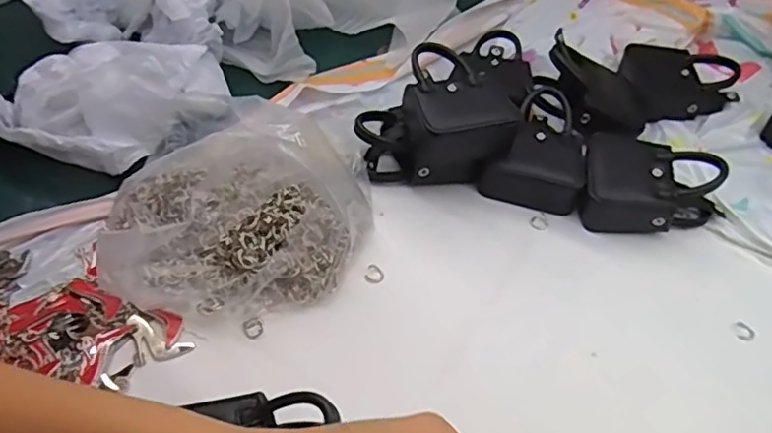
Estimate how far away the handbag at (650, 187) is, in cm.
47.6
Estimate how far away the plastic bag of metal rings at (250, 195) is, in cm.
43.0
